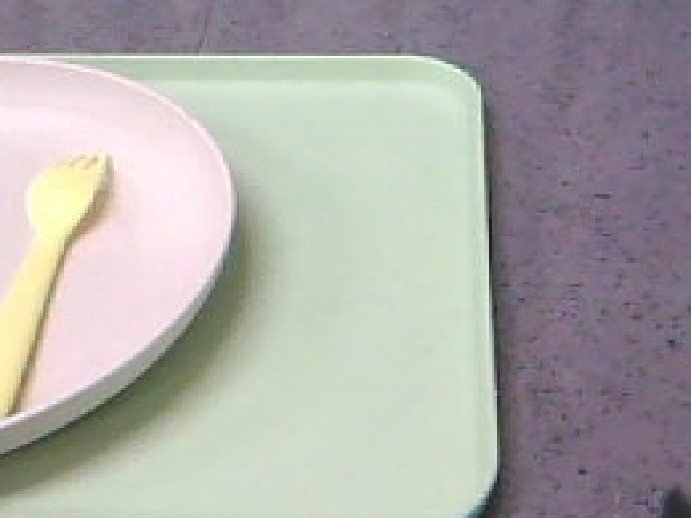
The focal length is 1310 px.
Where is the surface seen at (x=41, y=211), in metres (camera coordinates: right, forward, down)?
(-0.113, 0.483, -0.018)

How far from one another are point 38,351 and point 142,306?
0.127ft

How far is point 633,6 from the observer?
61.6 centimetres

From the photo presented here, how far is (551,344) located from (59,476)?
0.539ft

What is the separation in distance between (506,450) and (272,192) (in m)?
0.153

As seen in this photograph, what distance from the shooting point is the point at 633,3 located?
2.028 ft

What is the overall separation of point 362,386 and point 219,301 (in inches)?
2.57

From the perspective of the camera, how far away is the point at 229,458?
0.393 m

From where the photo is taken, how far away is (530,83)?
1.853ft

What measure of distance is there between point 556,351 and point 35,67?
0.242 meters

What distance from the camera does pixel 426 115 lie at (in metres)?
0.540

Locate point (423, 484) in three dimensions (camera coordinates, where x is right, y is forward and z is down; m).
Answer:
(0.023, 0.385, 0.066)

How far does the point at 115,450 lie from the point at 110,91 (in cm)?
17.3

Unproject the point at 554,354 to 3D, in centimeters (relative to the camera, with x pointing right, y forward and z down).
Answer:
(6.8, 43.1, 3.1)

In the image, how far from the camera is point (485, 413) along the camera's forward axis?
1.311 ft

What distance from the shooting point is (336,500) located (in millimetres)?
380

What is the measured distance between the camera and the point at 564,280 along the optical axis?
1.508 feet

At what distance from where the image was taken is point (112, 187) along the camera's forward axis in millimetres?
497
